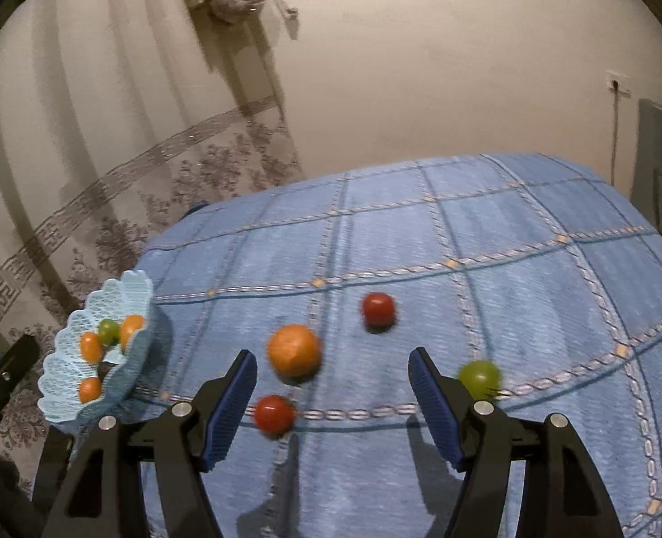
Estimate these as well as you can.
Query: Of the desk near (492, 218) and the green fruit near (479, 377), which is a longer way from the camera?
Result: In terms of distance to the camera, between the desk near (492, 218) and the green fruit near (479, 377) the larger belongs to the desk.
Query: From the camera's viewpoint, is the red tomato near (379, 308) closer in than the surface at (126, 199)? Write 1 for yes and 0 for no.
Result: 1
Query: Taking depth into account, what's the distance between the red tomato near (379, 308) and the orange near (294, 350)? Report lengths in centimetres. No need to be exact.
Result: Measured point to point, the red tomato near (379, 308) and the orange near (294, 350) are 7 centimetres apart.
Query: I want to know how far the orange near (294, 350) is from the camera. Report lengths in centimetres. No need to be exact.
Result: Looking through the camera, the orange near (294, 350) is about 18 centimetres away.
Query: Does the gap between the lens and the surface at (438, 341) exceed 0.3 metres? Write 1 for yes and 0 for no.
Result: 0
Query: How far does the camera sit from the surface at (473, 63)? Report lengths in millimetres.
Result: The depth of the surface at (473, 63) is 715 millimetres.
